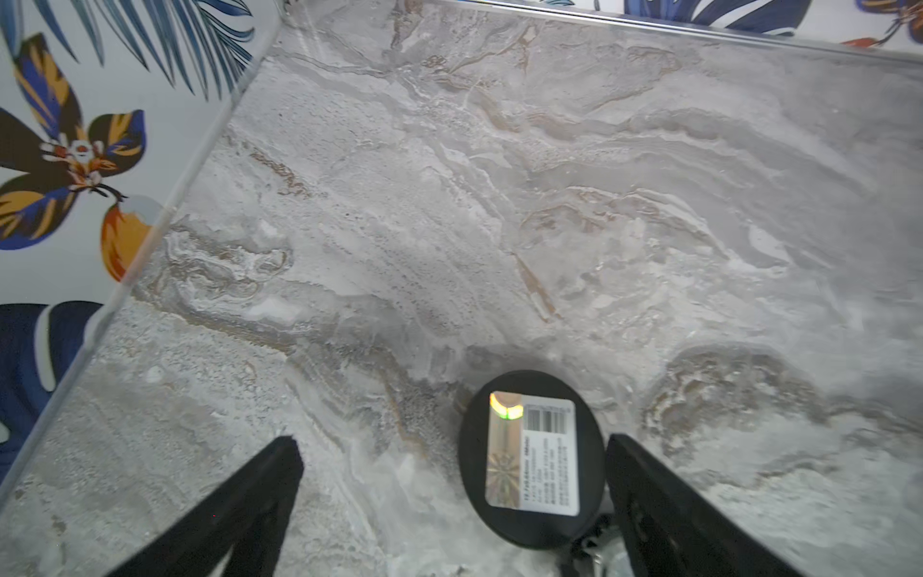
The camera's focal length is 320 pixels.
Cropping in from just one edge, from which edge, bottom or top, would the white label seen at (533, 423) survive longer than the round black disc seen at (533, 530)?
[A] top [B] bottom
[B]
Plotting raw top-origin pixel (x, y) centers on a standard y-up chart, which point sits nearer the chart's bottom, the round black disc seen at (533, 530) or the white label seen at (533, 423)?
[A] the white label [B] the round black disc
[A]
